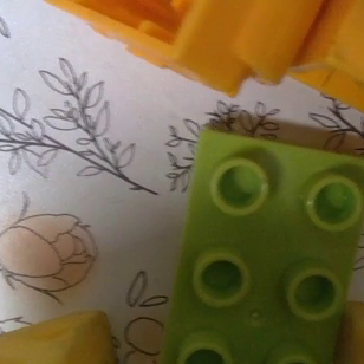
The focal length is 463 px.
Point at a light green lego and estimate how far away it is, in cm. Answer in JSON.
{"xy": [263, 298], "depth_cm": 8.0}
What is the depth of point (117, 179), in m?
0.088
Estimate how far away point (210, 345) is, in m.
0.078
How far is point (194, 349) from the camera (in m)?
0.078
